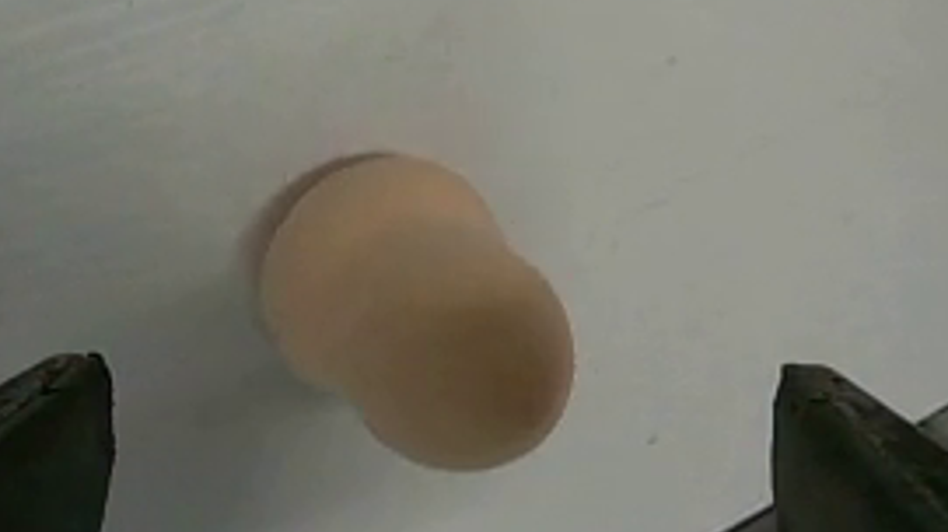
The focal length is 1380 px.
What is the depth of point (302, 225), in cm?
20.5
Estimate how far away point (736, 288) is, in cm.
27.3
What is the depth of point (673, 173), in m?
0.25
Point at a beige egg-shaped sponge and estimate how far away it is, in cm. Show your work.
Position in the image: (407, 309)
Endpoints: (330, 389), (509, 247)
Size in pixels = sqrt((509 - 330)**2 + (389 - 247)**2) = 228 px
Physical size ~ 3.3 cm
Distance from the camera = focal length * physical size / size in pixels = 1380 * 3.3 / 228 = 20.0 cm
